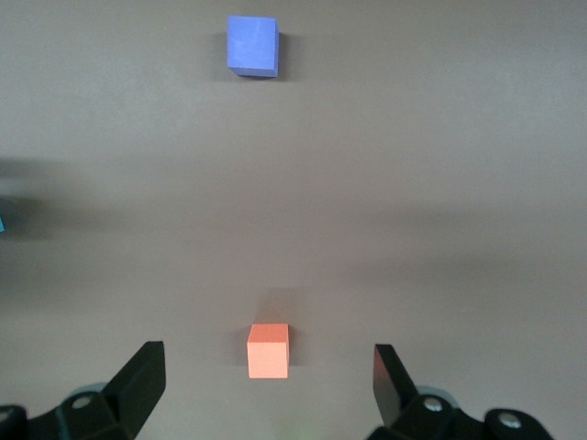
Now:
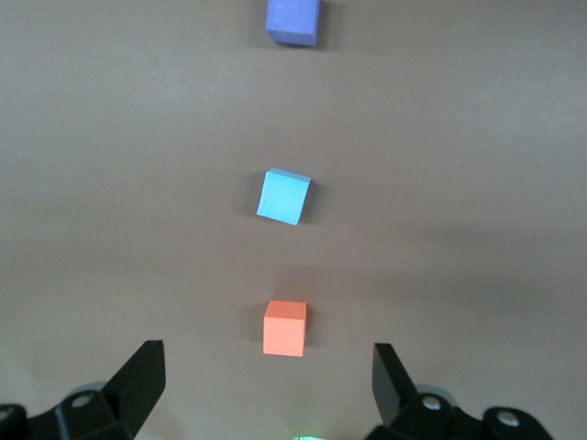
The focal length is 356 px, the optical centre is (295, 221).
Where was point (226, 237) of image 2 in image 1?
[204, 267]
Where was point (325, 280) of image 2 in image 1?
[304, 300]
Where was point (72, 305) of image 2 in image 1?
[52, 346]
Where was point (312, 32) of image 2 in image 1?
[272, 67]
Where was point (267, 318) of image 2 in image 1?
[250, 343]
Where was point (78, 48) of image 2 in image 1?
[40, 89]
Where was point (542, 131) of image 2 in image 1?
[497, 146]
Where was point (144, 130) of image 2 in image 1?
[114, 167]
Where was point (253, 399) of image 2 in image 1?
[243, 422]
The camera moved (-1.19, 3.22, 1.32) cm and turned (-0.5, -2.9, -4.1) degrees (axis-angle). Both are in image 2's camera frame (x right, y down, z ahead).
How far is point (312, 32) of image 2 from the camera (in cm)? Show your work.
Match in image 1: (272, 67)
Lens distortion: small
With the camera's turn undone = (272, 67) rotated by (0.5, 2.9, 4.1) degrees = (301, 63)
Disparity in y = 63 − 32 = 31 px
Pixels from centre = 63 − 221 = -158 px
Depth = (focal length × move down − pixels from centre × move ahead) ÷ disparity = (356 × 3.22 − (-158) × 1.32) ÷ 31 = (1146.32 − (-208.56)) ÷ 31 = 1354.88 ÷ 31 = 43.7 cm
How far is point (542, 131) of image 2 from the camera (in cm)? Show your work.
Match in image 1: (497, 146)
Lens distortion: small
With the camera's turn undone = (497, 146) rotated by (0.5, 2.9, 4.1) degrees = (527, 156)
Disparity in y = 156 − 131 = 25 px
Pixels from centre = 156 − 221 = -65 px
Depth = (focal length × move down − pixels from centre × move ahead) ÷ disparity = (356 × 3.22 − (-65) × 1.32) ÷ 25 = (1146.32 − (-85.8)) ÷ 25 = 1232.12 ÷ 25 = 49.3 cm
